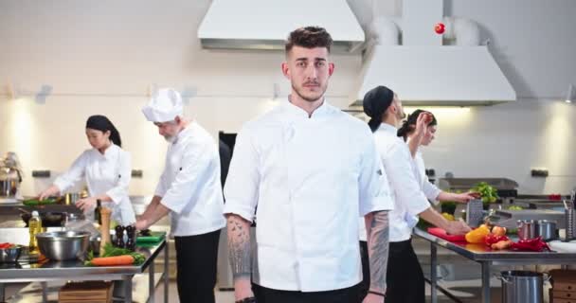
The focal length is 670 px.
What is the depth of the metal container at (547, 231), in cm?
343.6
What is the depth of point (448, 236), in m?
3.514
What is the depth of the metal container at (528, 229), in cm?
338.1
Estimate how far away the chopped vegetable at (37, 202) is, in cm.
552.7
